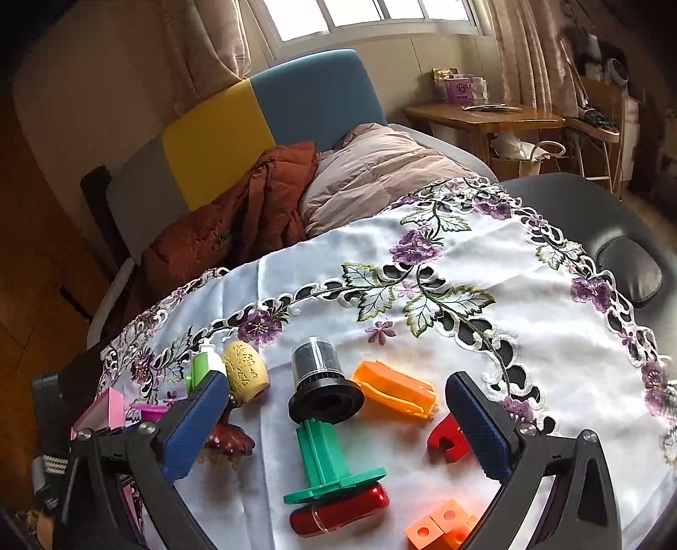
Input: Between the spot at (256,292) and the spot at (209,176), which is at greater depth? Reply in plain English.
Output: Between the spot at (256,292) and the spot at (209,176), the one lying at greater depth is the spot at (209,176).
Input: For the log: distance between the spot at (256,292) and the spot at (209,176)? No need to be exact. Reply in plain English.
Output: A straight line from the spot at (256,292) to the spot at (209,176) would be 64 cm long.
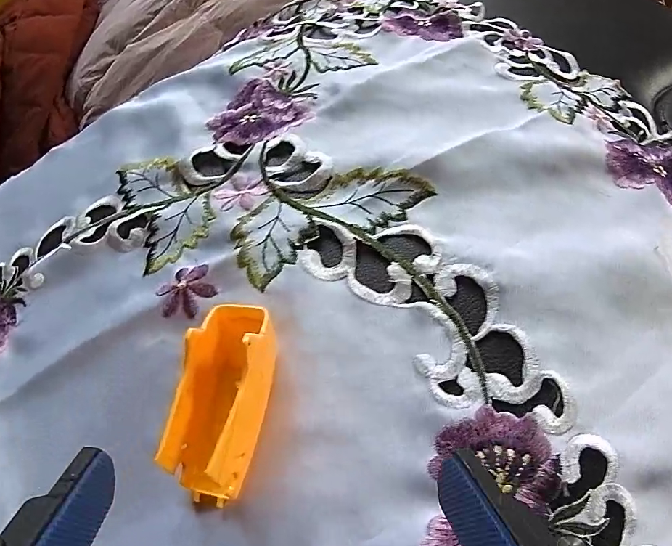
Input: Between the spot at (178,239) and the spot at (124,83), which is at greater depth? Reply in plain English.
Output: Between the spot at (178,239) and the spot at (124,83), the one lying at greater depth is the spot at (124,83).
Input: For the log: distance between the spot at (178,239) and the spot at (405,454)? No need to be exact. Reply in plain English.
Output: A straight line from the spot at (178,239) to the spot at (405,454) would be 14 cm long.
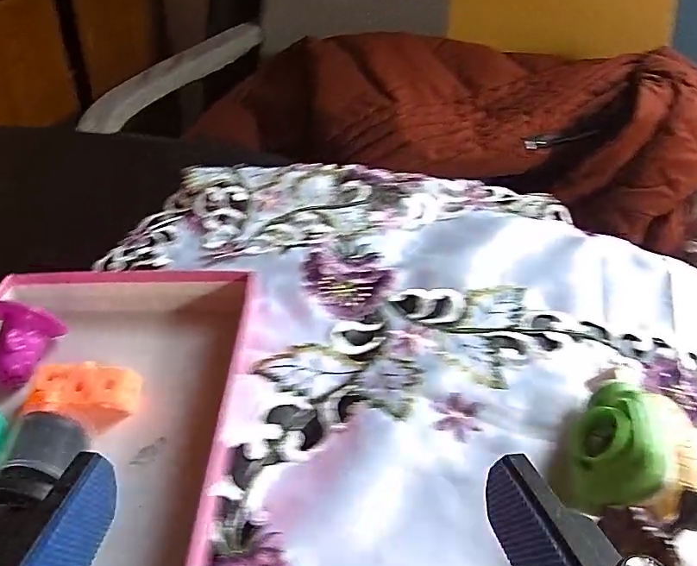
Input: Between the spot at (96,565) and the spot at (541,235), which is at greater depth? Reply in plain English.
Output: Between the spot at (96,565) and the spot at (541,235), the one lying at greater depth is the spot at (541,235).
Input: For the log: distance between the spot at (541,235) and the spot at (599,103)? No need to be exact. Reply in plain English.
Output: A straight line from the spot at (541,235) to the spot at (599,103) would be 32 cm long.
